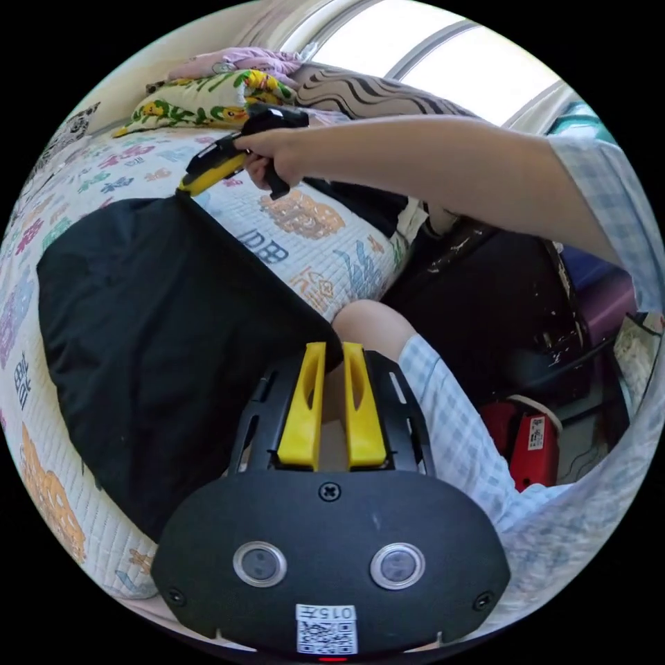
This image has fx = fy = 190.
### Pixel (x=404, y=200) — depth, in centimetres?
It's roughly 60.3 centimetres from the lens.

